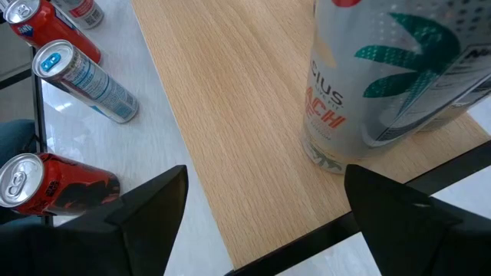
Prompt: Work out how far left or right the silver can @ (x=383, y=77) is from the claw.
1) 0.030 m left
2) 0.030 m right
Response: 2)

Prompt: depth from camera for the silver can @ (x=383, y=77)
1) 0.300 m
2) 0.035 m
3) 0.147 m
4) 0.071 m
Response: 4)

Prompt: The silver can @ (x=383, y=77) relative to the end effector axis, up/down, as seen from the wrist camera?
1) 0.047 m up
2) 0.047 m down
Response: 1)

